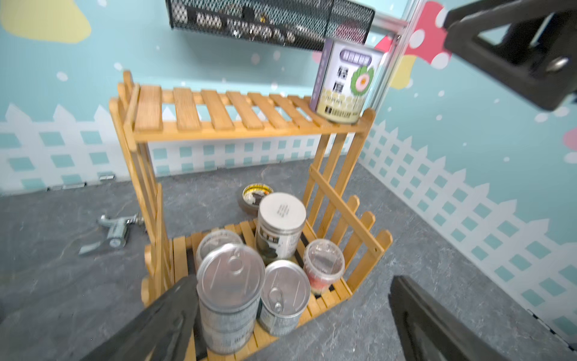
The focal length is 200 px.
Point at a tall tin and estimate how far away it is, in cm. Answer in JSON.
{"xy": [349, 62], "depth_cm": 22.8}
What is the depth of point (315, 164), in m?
0.432
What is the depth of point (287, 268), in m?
0.311
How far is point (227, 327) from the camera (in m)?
0.219
